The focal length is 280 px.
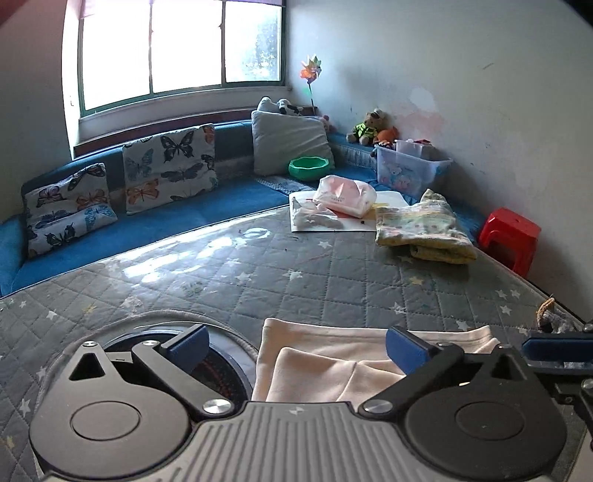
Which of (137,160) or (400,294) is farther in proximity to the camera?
(137,160)

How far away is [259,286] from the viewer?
1.253 feet

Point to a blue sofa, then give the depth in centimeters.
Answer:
(148, 218), 131.4 centimeters

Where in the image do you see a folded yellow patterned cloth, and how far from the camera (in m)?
(422, 230), 0.473 m

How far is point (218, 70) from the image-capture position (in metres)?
2.113

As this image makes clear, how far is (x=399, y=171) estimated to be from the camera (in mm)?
1485

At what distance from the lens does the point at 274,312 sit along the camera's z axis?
1.115ft

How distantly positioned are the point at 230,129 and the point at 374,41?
4.116ft

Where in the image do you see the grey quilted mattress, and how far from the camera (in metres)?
(259,274), 0.406 metres

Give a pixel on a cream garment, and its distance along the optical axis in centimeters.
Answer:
(333, 359), 24.3 centimeters

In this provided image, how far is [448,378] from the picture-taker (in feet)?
0.256

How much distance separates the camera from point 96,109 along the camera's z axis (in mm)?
1649

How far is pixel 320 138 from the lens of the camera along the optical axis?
191.1cm

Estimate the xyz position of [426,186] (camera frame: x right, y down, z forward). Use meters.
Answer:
(0.716, -0.416, 1.385)

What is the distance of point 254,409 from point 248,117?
7.993 ft

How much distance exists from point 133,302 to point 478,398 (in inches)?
16.03

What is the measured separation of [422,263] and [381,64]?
182.3 cm

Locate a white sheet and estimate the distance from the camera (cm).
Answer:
(302, 223), 52.5 cm

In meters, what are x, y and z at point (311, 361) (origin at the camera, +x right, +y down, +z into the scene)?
(0.013, 0.092, 0.240)

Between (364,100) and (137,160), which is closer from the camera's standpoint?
(137,160)

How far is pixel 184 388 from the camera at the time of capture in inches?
2.66

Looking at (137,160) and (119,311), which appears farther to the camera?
(137,160)
